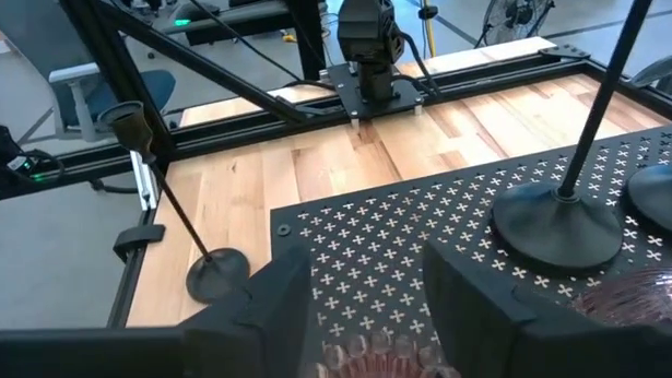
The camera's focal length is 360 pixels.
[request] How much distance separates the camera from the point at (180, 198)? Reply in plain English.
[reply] The camera is 0.5 m from the point at (180, 198).
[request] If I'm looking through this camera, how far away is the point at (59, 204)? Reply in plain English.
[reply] It's about 1.9 m away.
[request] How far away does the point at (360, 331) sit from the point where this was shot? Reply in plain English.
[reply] 0.2 m, roughly.
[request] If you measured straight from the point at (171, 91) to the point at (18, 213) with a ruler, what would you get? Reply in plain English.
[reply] Close to 1.0 m.
